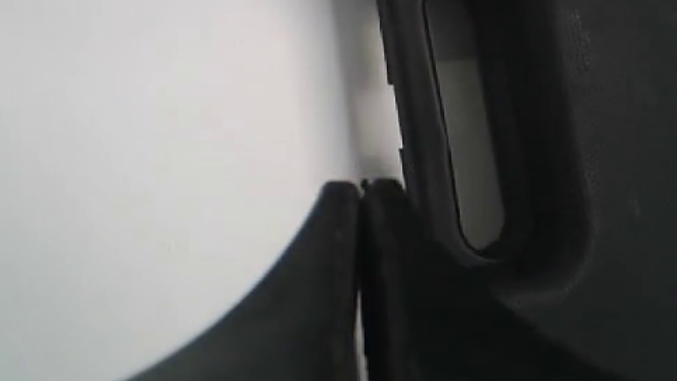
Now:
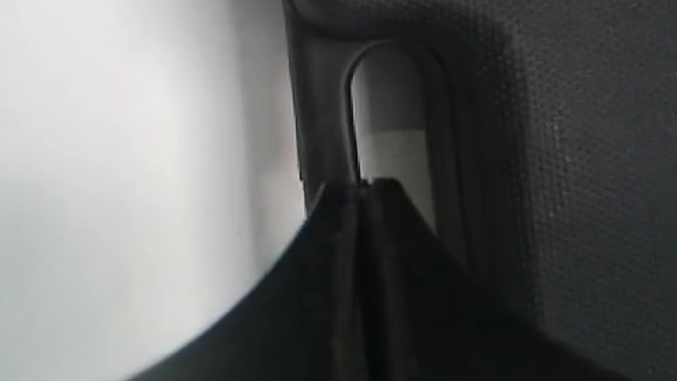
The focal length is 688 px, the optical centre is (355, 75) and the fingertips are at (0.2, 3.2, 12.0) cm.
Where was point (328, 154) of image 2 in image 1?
[412, 55]
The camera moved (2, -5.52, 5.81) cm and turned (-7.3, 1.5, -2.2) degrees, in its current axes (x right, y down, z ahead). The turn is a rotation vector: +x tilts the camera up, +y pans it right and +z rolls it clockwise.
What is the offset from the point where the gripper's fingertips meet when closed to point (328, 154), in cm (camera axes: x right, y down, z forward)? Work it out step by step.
Match in image 1: (412, 55)
Lens distortion: small
Without the rotation = (412, 55) rotated by (7.3, -1.5, 2.2) degrees = (397, -32)
Parallax in y = -32 - 154 = -186 px
Pixels from centre = -32 - 75 = -107 px
Depth = (focal length * move down - pixels from centre * move ahead) / parallax = (688 * (-5.52) - (-107) * 5.81) / (-186) = (-3797.76 - (-621.67)) / (-186) = -3176.09 / (-186) = 17.1 cm
Right of the camera = (x - centre x) * depth / focal length = (328 - 355) * 17.1 / 688 = -0.7 cm
Down from the camera = (y - centre y) * depth / focal length = (154 - 75) * 17.1 / 688 = 2.0 cm
Offset = (right, down, depth) - fingertips = (-0.7, 2.0, 17.1) - (0.2, 3.2, 12.0) = (-0.9, -1.2, 5.1) cm
Between the fingers? no
